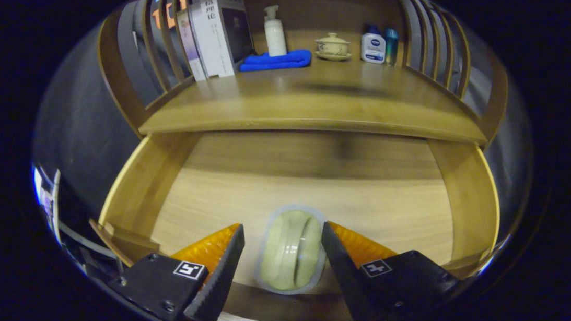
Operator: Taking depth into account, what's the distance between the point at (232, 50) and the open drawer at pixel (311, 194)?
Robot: 35.0 centimetres
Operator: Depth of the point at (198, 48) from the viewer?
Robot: 23.1 centimetres
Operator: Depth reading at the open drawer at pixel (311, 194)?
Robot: 23.4 centimetres
